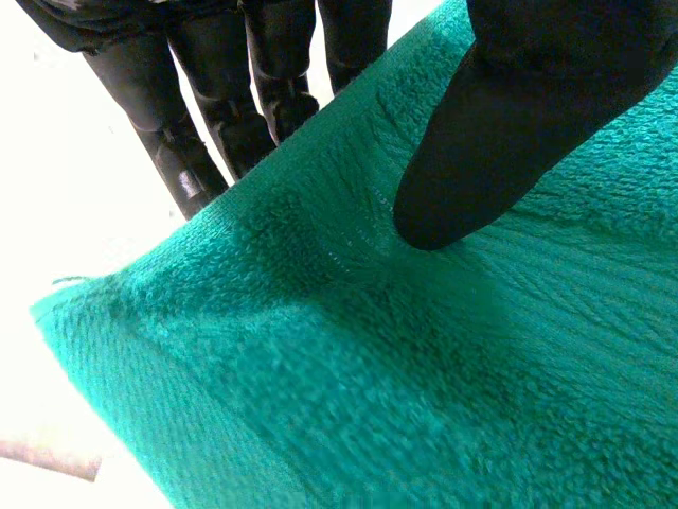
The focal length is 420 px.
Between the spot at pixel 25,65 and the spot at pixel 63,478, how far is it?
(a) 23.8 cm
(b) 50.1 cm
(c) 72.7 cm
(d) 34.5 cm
(b)

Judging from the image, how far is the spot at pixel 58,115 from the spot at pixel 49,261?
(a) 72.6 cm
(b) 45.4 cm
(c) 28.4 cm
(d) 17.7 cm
(d)

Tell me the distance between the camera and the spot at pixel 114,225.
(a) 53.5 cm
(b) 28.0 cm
(a)

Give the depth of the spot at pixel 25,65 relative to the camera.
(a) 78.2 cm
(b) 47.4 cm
(b)

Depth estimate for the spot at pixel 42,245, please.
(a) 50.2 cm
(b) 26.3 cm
(a)

